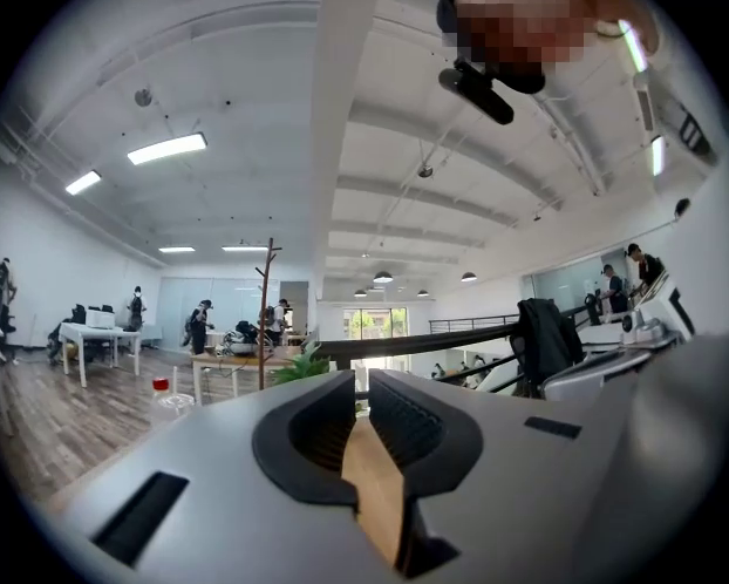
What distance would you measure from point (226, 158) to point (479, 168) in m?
4.556

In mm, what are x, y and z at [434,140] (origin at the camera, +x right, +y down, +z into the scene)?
(1007, -2178, 1968)

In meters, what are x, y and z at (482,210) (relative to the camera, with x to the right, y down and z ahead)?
(3.133, -2.147, 3.944)

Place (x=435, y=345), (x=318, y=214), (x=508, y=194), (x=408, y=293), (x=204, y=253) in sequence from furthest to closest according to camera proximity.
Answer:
(x=408, y=293) → (x=204, y=253) → (x=508, y=194) → (x=318, y=214) → (x=435, y=345)

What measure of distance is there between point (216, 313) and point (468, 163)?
7136 millimetres

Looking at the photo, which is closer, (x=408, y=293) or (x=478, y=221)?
(x=478, y=221)

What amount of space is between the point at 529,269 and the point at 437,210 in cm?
373.7

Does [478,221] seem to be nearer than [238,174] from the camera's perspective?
No

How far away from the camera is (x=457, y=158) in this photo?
2460 mm

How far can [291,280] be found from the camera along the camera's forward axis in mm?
5182

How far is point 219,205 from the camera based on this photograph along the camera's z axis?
3196 millimetres

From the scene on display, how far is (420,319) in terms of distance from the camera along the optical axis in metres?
6.530

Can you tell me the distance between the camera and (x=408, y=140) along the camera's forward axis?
7.224 feet

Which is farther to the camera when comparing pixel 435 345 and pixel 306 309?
pixel 306 309

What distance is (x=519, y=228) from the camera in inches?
178.24

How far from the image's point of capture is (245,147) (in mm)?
1968

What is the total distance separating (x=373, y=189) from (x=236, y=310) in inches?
191.49

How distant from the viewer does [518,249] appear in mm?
4702

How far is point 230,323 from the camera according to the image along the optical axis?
439.5 centimetres

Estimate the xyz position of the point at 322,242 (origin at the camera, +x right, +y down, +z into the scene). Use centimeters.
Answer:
(-56.7, -67.8, 232.5)

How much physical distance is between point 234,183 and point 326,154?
309.0 cm

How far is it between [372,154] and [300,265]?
3.793 meters

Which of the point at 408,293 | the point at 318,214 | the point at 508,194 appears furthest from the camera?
the point at 408,293
